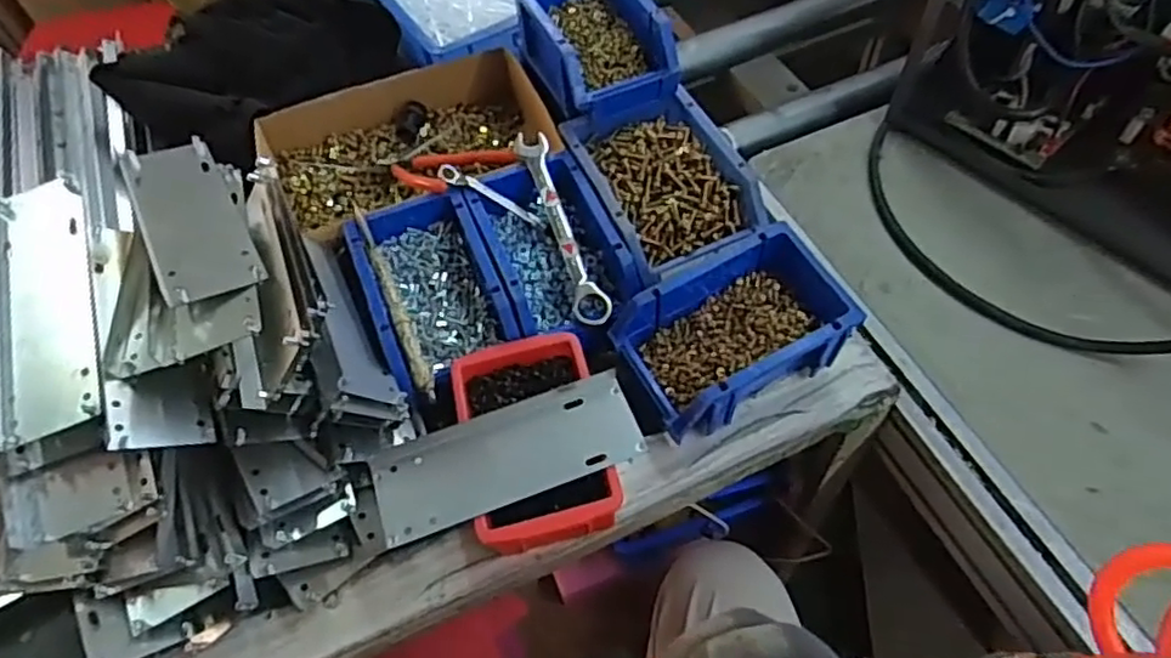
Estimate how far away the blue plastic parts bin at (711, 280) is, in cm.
56.3
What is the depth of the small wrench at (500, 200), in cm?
63.0
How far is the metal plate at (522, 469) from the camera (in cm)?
50.3
